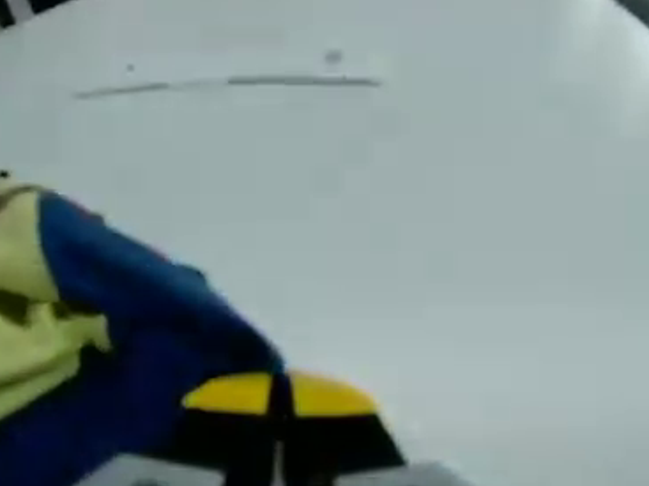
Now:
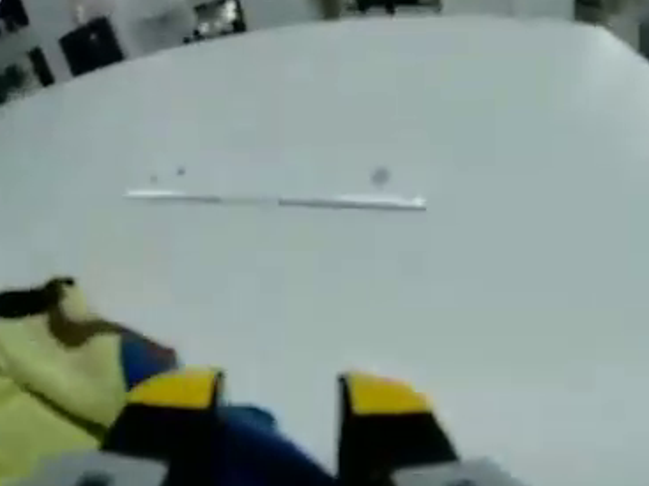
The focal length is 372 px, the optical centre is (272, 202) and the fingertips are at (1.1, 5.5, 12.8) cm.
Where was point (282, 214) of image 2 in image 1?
[231, 94]
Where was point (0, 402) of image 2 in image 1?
out of view
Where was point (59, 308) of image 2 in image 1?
out of view
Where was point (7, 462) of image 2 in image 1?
out of view
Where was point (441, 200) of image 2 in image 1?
[397, 76]
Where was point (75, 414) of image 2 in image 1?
out of view
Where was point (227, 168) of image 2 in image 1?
[177, 60]
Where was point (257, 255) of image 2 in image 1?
[201, 126]
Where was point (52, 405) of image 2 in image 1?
out of view
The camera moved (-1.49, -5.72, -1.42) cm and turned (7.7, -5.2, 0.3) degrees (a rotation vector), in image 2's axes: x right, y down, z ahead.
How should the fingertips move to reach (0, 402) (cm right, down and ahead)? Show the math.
Match in image 1: out of view, so can't triangulate
Depth by eye ≈ 19.4 cm
Right of the camera ≈ -20.4 cm
Down from the camera ≈ 15.0 cm
From the fingertips = (right, down, depth) − fingertips = (-20.4, 15.0, 19.4) − (1.1, 5.5, 12.8) = (-21.5, 9.5, 6.6) cm
Between the fingers? no
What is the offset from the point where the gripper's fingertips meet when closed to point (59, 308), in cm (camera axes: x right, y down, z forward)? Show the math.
Match in image 1: out of view, so can't triangulate
Depth by eye ≈ 23.4 cm
Right of the camera ≈ -15.7 cm
Down from the camera ≈ 7.8 cm
From the fingertips = (right, down, depth) − fingertips = (-15.7, 7.8, 23.4) − (1.1, 5.5, 12.8) = (-16.8, 2.3, 10.6) cm
Between the fingers? no
